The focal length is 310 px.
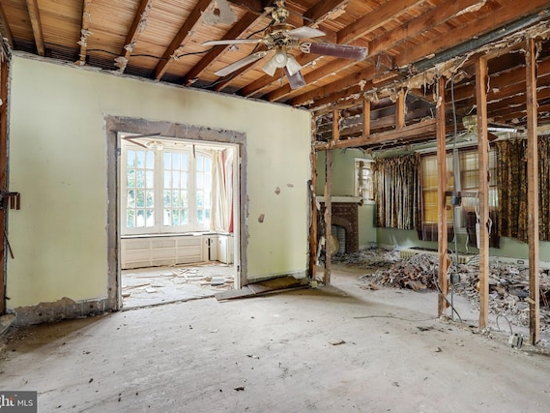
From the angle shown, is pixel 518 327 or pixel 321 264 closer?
pixel 518 327

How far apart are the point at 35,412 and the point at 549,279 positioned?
6.85m

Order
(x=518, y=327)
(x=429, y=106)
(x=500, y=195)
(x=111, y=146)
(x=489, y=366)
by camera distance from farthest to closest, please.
(x=500, y=195)
(x=429, y=106)
(x=111, y=146)
(x=518, y=327)
(x=489, y=366)

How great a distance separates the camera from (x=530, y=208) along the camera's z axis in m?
2.67

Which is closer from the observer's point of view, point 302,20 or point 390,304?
point 302,20

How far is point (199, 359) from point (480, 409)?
6.62 ft

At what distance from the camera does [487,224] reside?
2.97 meters

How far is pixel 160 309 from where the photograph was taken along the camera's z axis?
12.6 ft

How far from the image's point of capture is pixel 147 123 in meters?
3.91

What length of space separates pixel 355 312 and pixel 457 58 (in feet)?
9.82

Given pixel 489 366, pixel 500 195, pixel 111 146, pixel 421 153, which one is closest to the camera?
pixel 489 366

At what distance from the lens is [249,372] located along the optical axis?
2347 millimetres

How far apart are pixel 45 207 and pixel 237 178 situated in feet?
7.59

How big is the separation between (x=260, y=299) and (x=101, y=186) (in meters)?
2.46

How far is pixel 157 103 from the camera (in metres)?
4.00

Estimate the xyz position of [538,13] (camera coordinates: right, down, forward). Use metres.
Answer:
(2.14, -1.56, 2.46)

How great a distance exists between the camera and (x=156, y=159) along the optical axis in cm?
730

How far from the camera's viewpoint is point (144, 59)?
362cm

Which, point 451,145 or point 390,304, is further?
point 451,145

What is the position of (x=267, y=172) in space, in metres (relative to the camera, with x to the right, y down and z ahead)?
(-0.12, -0.53, 4.83)

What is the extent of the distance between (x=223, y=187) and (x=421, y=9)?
566 cm

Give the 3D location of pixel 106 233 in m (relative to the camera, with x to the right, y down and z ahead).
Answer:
(-2.00, 0.32, 3.70)

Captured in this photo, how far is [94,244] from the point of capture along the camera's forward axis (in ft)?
11.9
